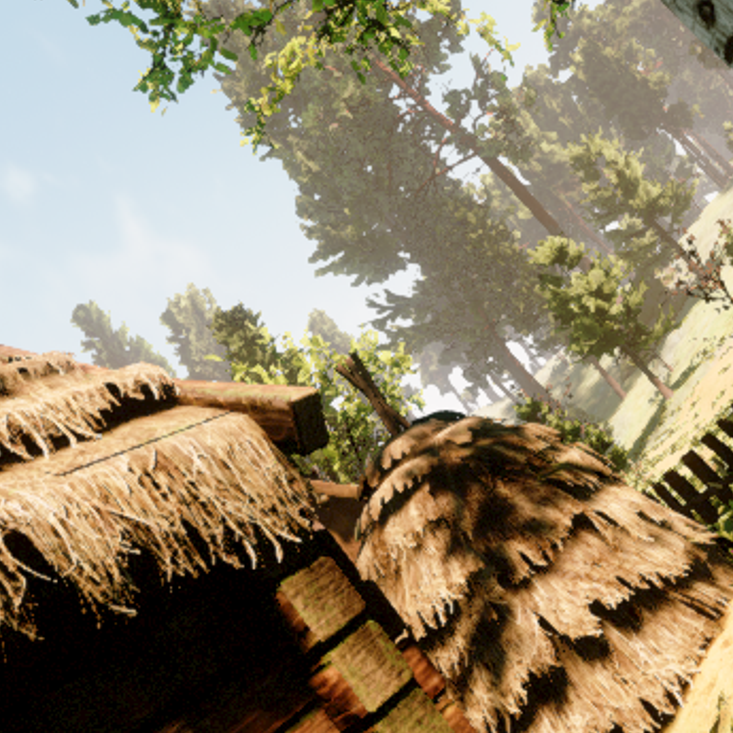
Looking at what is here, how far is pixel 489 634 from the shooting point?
15.6 feet

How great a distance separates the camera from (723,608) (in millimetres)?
4497

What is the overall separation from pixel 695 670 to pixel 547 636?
1054 mm

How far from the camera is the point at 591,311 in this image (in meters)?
34.3

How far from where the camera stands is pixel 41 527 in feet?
8.94

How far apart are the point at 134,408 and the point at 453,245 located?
221 ft

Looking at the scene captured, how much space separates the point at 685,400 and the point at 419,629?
32.2 meters

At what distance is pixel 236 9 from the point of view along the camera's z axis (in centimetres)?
8593

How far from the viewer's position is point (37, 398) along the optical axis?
362 centimetres

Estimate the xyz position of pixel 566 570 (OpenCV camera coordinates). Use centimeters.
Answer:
(149, 152, 476)

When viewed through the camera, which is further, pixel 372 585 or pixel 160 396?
pixel 160 396

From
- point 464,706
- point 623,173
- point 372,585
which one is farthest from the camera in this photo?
point 623,173

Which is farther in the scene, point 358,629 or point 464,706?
point 464,706

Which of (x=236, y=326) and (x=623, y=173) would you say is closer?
(x=236, y=326)

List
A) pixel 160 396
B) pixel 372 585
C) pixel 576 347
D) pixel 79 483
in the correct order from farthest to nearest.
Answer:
pixel 576 347, pixel 160 396, pixel 372 585, pixel 79 483

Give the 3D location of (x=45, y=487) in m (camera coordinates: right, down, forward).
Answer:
(-1.23, 0.50, 2.90)

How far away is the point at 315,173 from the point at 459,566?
76.7 metres

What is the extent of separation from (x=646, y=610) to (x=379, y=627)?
255 centimetres

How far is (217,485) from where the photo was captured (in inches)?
122

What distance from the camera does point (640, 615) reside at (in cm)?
455

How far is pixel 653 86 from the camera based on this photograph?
7441 cm

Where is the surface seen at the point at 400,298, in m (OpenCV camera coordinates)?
(4.47, -7.56, 80.73)

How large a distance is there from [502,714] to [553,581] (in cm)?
103
